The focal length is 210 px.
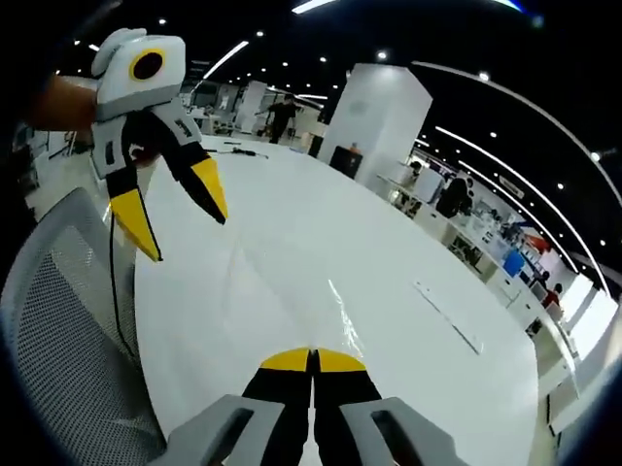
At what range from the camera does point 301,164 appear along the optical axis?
3.904 feet

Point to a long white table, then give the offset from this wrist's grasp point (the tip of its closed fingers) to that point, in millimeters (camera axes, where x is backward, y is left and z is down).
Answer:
(408,233), offset (-714, -420, -119)

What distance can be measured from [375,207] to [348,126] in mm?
2111

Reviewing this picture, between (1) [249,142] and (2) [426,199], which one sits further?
(2) [426,199]

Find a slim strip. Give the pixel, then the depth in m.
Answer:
(448,316), 0.429 m

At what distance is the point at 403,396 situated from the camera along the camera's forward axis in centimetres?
22.1

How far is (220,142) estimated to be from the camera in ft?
3.58

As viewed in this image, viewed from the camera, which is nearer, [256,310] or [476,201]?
[256,310]

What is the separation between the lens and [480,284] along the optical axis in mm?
732

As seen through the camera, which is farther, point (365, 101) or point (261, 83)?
point (261, 83)

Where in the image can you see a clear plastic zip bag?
[330, 296]

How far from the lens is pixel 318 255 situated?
444 millimetres

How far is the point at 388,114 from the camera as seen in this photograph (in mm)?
2045

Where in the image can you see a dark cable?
(113, 282)

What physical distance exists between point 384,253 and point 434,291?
19.1cm

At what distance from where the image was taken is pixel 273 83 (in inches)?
192.82

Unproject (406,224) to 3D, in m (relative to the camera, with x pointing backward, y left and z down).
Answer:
(-0.954, -0.479, -0.116)

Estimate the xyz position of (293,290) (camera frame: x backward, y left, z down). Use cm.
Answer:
(-33.4, 3.0, 7.1)

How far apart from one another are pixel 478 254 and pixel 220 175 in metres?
4.62

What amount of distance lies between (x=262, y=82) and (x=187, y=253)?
23.104ft

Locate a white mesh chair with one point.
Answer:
(68, 330)

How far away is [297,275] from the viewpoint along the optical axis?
37.0 cm
